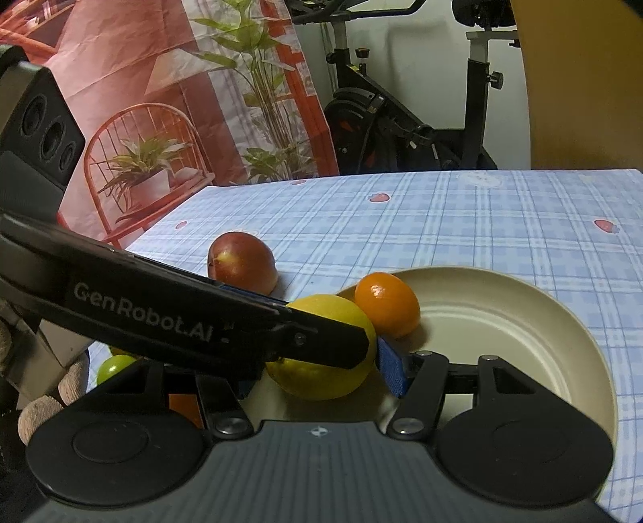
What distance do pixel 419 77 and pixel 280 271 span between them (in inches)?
47.08

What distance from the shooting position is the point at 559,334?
0.402 feet

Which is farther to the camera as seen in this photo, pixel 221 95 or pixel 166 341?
pixel 221 95

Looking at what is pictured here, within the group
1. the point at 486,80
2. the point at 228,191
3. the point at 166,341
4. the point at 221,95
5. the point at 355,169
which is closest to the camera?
the point at 166,341

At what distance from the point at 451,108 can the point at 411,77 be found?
22.3 centimetres

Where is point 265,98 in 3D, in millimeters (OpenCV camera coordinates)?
(-191, -598, 915)

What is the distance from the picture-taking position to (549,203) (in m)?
0.245

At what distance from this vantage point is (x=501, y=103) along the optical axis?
31.08 inches

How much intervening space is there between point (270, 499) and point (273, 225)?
33.8cm

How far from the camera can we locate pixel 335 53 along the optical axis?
3.112 feet

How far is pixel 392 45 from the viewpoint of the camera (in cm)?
101.2

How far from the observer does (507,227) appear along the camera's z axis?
235 mm

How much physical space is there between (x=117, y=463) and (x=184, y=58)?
104.0 centimetres

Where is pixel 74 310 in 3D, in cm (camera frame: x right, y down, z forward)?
(-6.1, 1.0, 5.7)

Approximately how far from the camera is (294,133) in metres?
1.030

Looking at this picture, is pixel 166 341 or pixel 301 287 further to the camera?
pixel 301 287

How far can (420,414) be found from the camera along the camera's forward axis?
0.065 metres

